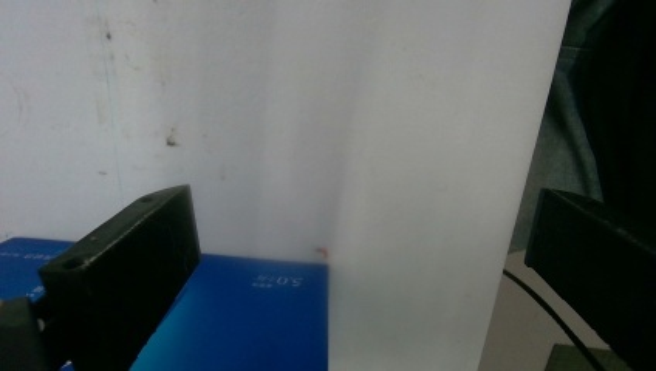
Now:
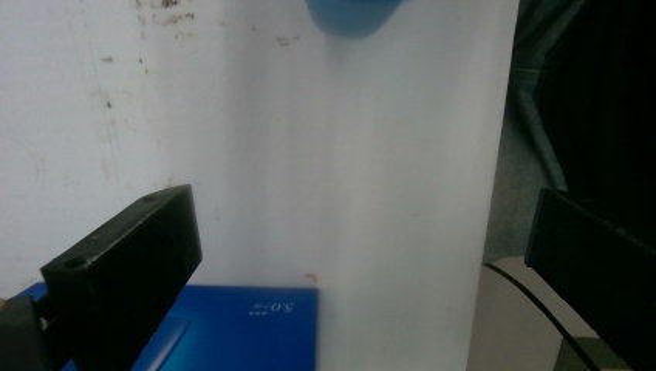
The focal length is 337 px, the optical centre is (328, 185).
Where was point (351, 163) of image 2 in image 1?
[378, 124]
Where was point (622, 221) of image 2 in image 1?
on the gripper
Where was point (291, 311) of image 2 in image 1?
[299, 286]
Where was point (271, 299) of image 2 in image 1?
[277, 271]
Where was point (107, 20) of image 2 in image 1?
out of view
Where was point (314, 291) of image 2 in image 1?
[324, 267]
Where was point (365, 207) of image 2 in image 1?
[389, 176]
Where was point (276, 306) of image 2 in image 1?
[282, 280]
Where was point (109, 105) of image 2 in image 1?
[108, 37]
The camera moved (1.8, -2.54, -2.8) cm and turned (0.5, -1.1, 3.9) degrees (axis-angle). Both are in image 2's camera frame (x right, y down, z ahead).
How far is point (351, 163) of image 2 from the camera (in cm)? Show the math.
Same point in image 1: (378, 124)
Lens distortion: small
Corrected for the turn = (378, 124) rotated by (-0.5, 1.1, -3.9) degrees = (380, 123)
Shift in y = 123 - 163 = -40 px
Pixels from centre = 123 - 185 = -62 px
Depth = (focal length * move down - pixels from centre * move ahead) / shift = (337 * (-2.54) - (-62) * (-2.8)) / (-40) = (-855.98 - 173.6) / (-40) = -1029.58 / (-40) = 25.7 cm
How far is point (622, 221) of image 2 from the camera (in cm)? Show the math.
Same point in image 1: it moves with the camera, so can't triangulate
Estimated depth: about 7.1 cm
